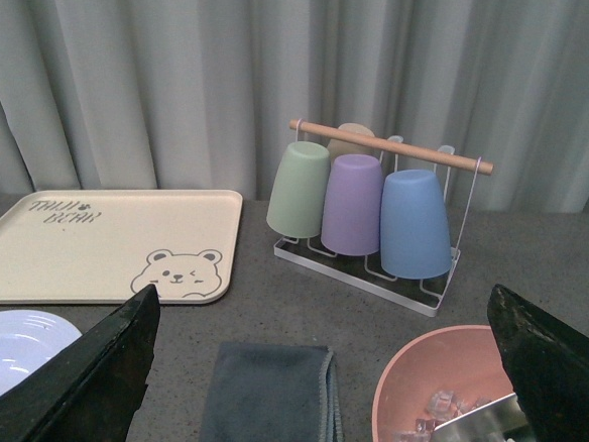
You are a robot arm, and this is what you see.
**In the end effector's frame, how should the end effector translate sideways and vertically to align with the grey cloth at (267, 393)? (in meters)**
It's 0.023m left and 0.273m down in the gripper's frame.

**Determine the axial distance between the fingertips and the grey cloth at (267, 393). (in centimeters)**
Around 16.1cm forward.

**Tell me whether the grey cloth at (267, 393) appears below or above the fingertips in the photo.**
In the photo, the grey cloth at (267, 393) is below the fingertips.

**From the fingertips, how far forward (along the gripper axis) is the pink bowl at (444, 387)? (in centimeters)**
I'd say 14.1cm.

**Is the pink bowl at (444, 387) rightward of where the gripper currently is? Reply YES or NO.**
YES

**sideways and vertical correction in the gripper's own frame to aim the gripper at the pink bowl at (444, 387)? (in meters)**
The sideways and vertical offset from the gripper's axis to the pink bowl at (444, 387) is 0.129m right and 0.235m down.

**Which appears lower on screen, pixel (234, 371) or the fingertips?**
In the image, pixel (234, 371) appears lower than the fingertips.

